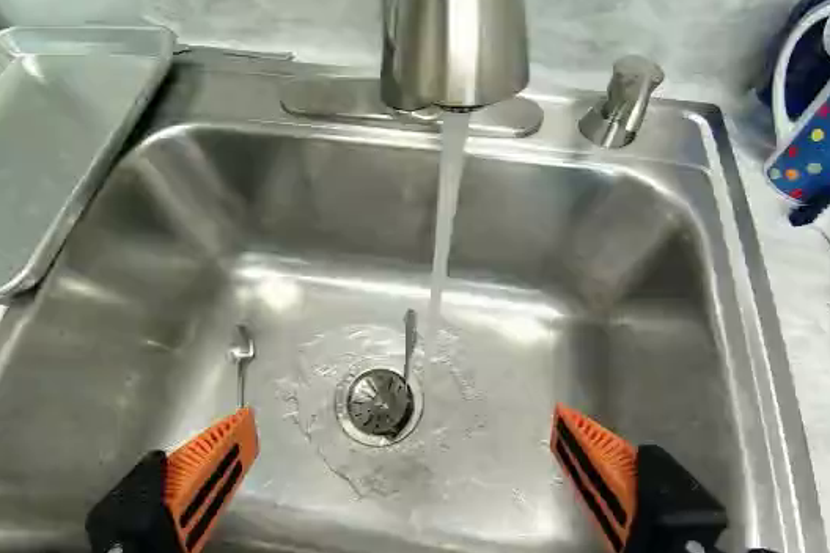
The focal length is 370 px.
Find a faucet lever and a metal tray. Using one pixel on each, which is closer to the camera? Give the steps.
Faucet lever: pixel (624, 102), depth ≈ 32.3 cm
Metal tray: pixel (16, 156), depth ≈ 35.7 cm
Comparison: 32.3 < 35.7
Answer: faucet lever
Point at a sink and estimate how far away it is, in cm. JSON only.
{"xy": [513, 489], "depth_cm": 43.8}
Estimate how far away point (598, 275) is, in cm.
42.6
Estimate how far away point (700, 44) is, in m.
0.353
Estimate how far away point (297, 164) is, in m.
0.395
